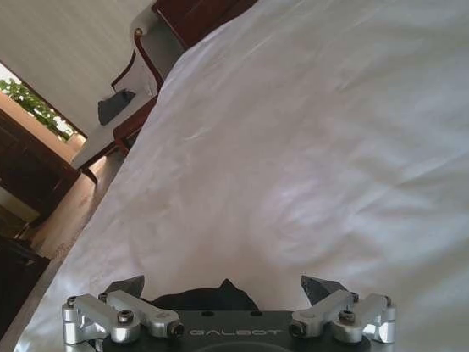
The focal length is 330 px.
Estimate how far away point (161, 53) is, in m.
2.809
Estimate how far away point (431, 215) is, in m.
0.255
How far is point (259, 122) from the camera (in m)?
0.536
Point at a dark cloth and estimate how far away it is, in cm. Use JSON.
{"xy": [108, 108], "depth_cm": 354.7}
